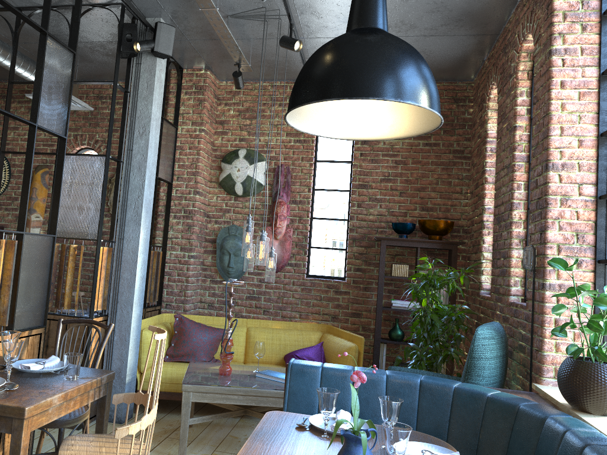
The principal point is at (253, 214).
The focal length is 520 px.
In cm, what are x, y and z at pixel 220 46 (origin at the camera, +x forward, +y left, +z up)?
(489, 32, 157)

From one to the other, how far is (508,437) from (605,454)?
63 cm

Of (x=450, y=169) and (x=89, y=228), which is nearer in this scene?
(x=89, y=228)

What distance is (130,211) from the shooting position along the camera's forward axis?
4.27 metres

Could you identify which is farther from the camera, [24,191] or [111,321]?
[111,321]

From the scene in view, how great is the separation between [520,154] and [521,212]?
1.33ft

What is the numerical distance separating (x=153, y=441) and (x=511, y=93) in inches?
142

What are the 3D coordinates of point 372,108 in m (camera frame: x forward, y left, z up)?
(2.01, -0.46, 0.41)

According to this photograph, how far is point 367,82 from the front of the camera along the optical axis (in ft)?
5.06

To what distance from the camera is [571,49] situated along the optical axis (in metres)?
2.91

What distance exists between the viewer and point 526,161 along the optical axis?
358 centimetres

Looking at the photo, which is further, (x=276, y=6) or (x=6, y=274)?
(x=276, y=6)

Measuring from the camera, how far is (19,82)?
432 centimetres

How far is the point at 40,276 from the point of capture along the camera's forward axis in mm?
3359

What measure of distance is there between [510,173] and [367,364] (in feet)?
8.06

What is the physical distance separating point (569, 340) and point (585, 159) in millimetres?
984

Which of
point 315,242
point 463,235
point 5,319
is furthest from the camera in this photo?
point 315,242

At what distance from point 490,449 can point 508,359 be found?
1.22 metres

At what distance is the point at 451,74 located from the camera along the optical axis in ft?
16.9

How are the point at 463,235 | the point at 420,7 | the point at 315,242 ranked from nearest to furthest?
the point at 420,7, the point at 463,235, the point at 315,242

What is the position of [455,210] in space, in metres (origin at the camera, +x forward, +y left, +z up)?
(5.17, -2.00, 0.04)

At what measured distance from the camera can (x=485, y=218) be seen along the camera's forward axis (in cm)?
447

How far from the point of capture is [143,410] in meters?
4.51
